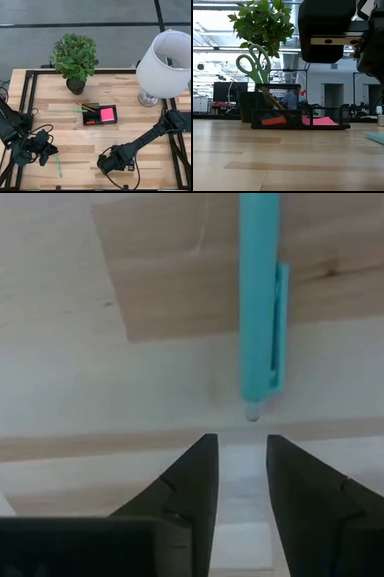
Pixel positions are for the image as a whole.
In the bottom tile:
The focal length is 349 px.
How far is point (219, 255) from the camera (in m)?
0.091
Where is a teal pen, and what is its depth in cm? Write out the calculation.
Pixel: (258, 294)
Opposite edges: (239, 307), (287, 307)
Size in pixels = 287 - 239 = 48 px
True size ≈ 1.3 cm
Distance = focal length · true size / size in pixels = 349 · 1.3 / 48 = 9.5 cm
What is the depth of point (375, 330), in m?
0.099
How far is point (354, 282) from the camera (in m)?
0.092
